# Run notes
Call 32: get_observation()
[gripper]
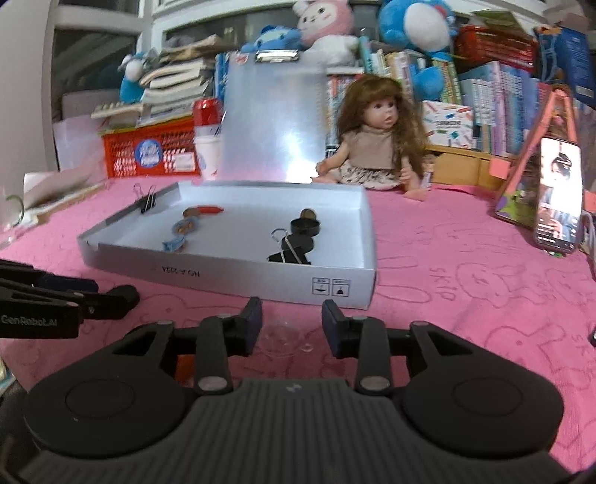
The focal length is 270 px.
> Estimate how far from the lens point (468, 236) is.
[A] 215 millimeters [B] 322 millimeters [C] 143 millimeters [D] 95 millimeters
B
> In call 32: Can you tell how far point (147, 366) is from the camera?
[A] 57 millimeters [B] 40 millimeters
A
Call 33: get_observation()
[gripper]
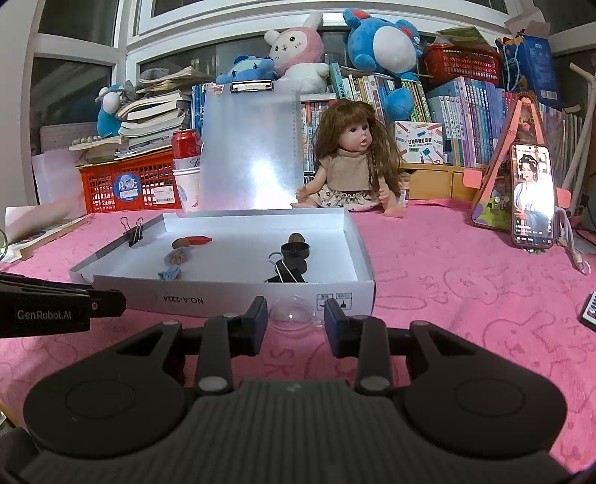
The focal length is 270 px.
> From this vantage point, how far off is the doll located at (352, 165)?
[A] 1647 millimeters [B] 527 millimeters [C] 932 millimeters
B
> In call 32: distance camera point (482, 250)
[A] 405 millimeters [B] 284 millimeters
B
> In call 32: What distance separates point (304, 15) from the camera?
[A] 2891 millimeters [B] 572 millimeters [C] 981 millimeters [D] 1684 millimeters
B
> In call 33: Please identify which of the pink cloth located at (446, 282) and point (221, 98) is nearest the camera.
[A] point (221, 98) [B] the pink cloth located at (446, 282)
B
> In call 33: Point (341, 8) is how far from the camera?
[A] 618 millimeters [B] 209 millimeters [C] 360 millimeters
A
